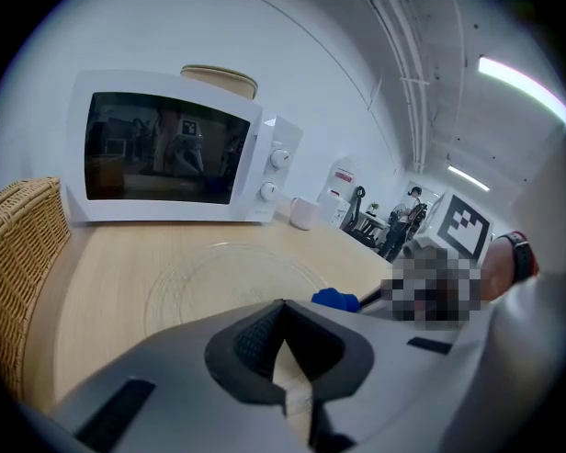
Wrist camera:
Input: From the camera, how far is pixel x=318, y=282 in inches?
Output: 9.5 inches
Input: What's the camera depth reading for pixel x=223, y=129 in inches?
Output: 7.9 inches
Input: Which is the more distant of pixel x=308, y=130 and pixel x=366, y=164?
Output: Pixel x=366, y=164
Input: Give me the direct distance from pixel x=366, y=164 to pixel x=365, y=219. Give it in inches.
Output: 42.1 inches
